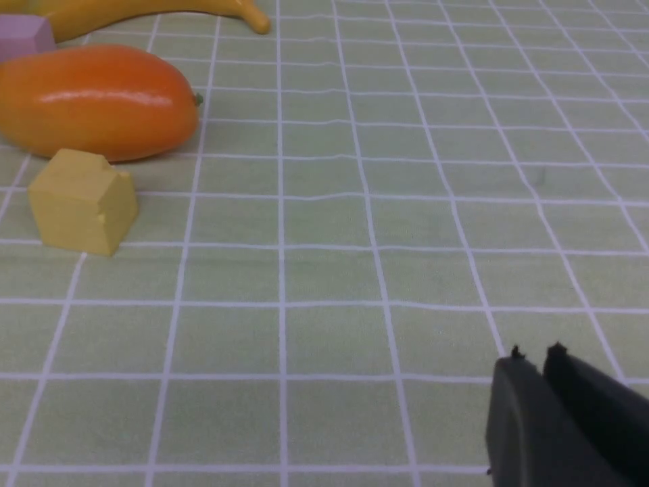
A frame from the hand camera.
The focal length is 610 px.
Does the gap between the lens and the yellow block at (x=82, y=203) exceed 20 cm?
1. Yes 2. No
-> 1
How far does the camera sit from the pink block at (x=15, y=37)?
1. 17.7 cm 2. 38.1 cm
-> 2
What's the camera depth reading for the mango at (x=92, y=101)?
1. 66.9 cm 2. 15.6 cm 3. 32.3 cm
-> 3
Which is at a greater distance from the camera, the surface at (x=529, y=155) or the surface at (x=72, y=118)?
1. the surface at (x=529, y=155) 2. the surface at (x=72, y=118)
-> 1
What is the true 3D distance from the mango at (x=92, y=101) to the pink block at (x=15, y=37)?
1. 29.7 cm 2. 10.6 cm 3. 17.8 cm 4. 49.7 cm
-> 2
